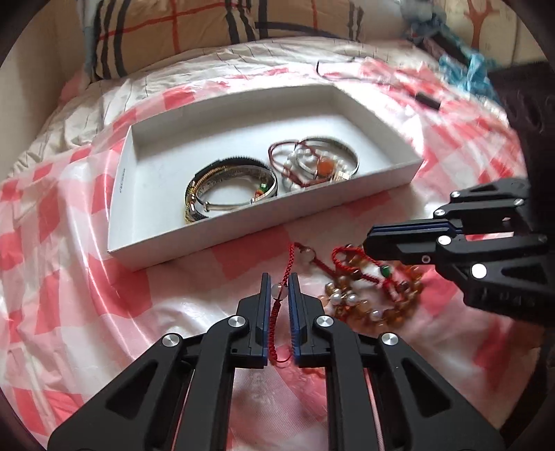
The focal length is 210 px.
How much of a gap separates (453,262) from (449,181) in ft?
0.63

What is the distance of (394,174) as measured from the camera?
17.2 centimetres

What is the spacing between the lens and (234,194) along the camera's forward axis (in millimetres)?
183

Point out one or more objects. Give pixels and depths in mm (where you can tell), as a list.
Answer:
- thin black cable (317, 69)
- plaid pillow (173, 31)
- white shallow box (242, 228): 150 mm
- thin red cord bracelet (289, 261)
- green bead (384, 270): 140 mm

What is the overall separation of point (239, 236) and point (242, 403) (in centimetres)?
11.4

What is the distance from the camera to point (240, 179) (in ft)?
0.63

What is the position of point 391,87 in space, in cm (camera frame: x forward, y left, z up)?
(39.3, -28.8, 34.5)

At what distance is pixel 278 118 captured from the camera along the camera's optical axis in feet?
0.83

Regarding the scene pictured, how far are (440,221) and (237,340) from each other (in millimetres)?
117

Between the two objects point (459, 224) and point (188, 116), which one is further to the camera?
point (188, 116)

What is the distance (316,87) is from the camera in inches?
10.05

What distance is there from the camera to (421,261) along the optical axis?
0.09 m

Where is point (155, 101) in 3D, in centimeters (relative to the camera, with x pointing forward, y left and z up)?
(29.5, 22.0, 22.8)

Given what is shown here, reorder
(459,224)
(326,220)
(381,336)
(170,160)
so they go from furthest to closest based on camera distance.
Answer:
(170,160)
(326,220)
(459,224)
(381,336)

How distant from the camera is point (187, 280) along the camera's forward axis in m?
0.14

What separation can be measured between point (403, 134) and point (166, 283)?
0.32 meters

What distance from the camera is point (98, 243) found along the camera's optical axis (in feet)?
0.45

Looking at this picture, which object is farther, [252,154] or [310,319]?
[252,154]
